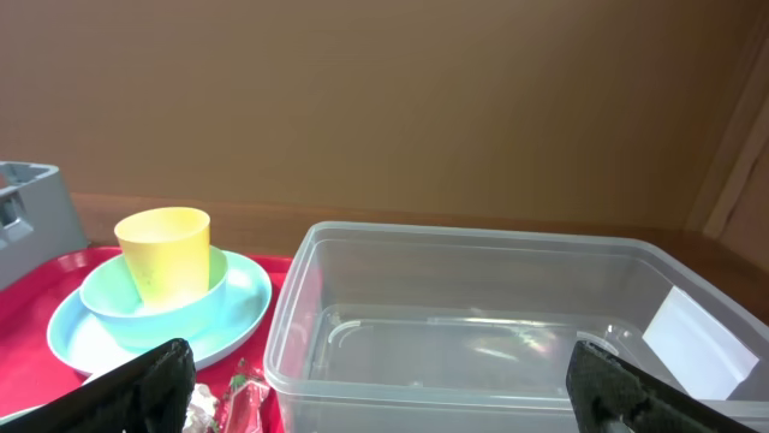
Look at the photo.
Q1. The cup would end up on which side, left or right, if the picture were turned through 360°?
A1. Left.

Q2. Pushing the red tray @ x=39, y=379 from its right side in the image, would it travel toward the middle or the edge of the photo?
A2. The edge.

